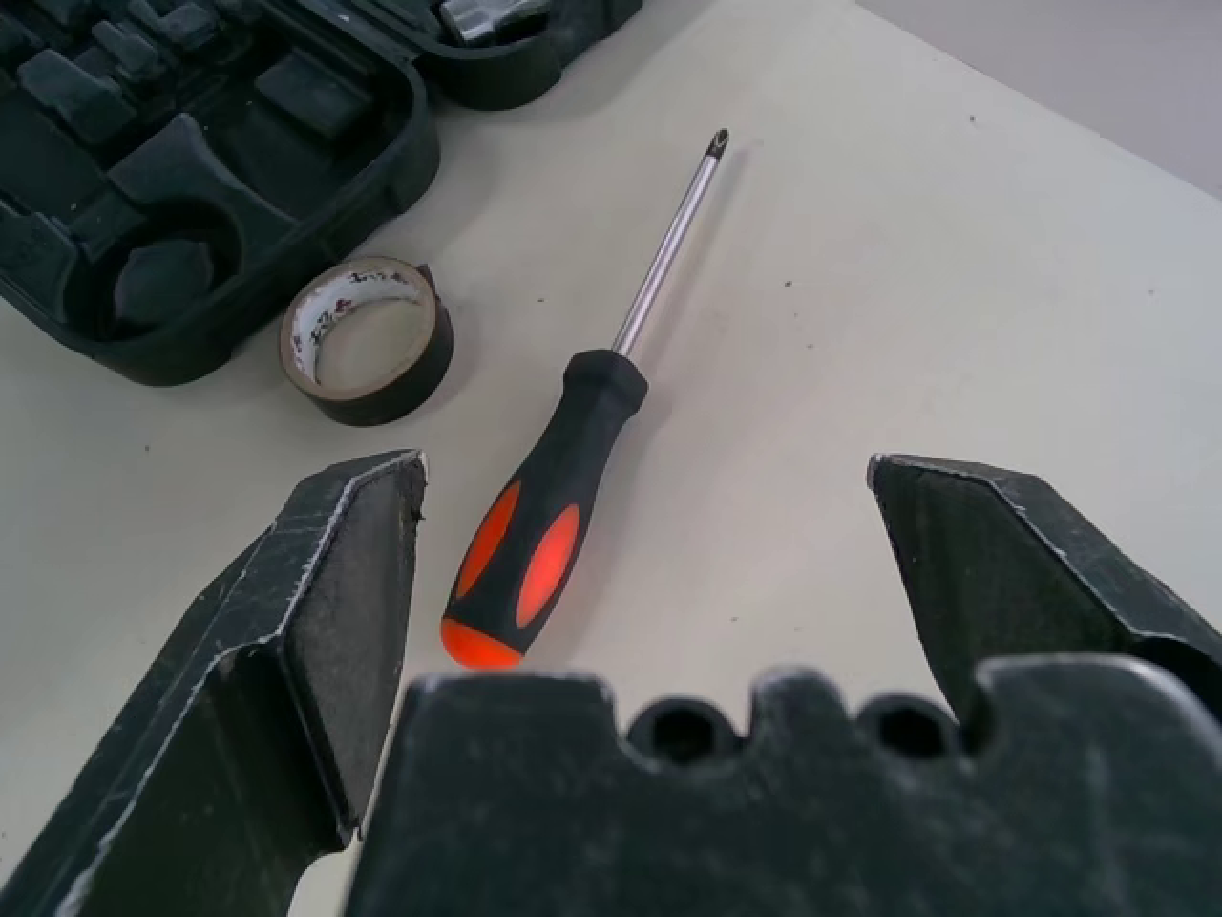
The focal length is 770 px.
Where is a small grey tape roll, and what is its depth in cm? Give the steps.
Position in the image: (367, 342)
Endpoints: (290, 381), (442, 305)
Size in the image = √((442 - 290)² + (381 - 305)²) = 170 px
Actual size ≈ 5.0 cm
Distance = focal length × actual size / size in the image = 770 × 5.0 / 170 = 22.6 cm
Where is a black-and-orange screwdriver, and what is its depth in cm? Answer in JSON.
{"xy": [575, 461], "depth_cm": 20.1}
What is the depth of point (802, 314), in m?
0.23
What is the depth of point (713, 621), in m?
0.20
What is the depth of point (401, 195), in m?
0.26
